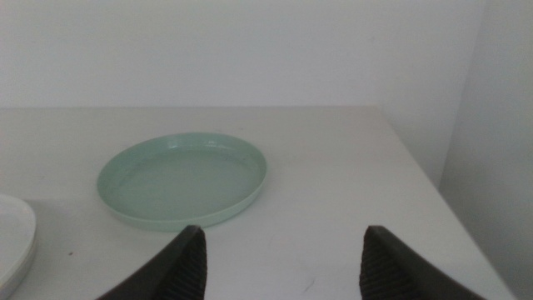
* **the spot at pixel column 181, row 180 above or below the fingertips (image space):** above
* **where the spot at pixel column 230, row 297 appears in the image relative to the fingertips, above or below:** below
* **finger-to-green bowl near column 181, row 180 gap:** 34.5 cm
